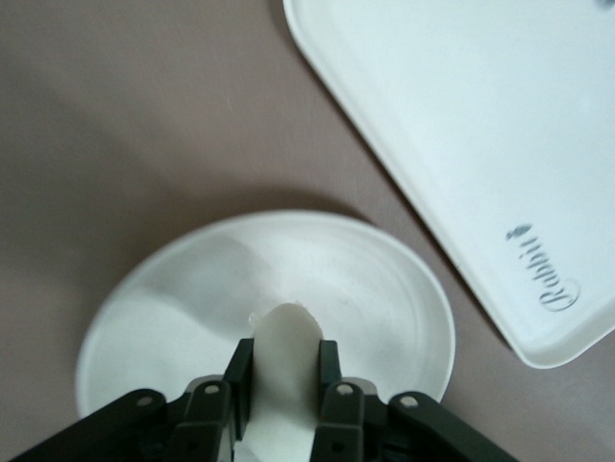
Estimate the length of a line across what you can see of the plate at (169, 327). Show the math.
Physical size ≈ 17.5 cm
Opposite edges: (95, 317), (446, 300)
Size in the image = √((446 − 95)² + (317 − 300)²) = 351 px
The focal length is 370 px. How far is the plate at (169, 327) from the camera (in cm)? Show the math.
Distance = focal length × physical size / size in the image = 370 × 17.5 / 351 = 18.4 cm
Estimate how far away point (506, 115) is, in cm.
19.5
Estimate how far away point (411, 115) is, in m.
0.18
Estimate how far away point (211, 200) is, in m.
0.18
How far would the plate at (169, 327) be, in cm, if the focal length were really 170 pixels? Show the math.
Distance = focal length × physical size / size in the image = 170 × 17.5 / 351 = 8.5 cm
